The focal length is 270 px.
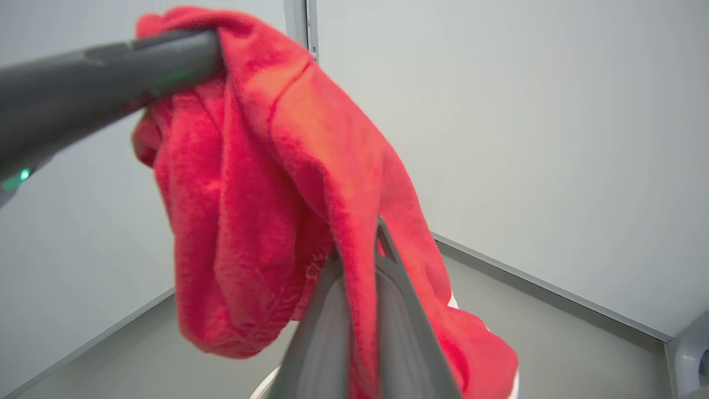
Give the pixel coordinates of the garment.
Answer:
[249,193]

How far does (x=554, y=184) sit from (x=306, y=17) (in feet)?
2.20

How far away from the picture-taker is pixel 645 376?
52.2 centimetres

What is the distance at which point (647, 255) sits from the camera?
47.2 centimetres

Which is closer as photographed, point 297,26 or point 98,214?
point 98,214

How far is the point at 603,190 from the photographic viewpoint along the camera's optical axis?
47.4 cm

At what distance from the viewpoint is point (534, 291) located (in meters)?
0.65

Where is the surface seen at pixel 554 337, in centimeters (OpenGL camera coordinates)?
(44.9, -31.2, -59.6)

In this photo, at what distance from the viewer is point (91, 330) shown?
19.64 inches

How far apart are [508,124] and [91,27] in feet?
2.27

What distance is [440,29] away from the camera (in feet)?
1.71

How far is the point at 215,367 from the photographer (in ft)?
1.75

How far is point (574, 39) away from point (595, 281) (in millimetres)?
469

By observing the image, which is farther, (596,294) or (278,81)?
(596,294)

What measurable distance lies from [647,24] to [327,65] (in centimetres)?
61.0

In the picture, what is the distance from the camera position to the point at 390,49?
0.59m

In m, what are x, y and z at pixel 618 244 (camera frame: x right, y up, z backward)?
(0.497, -0.086, -0.494)

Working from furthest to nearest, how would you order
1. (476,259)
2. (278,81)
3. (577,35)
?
(476,259) > (577,35) > (278,81)
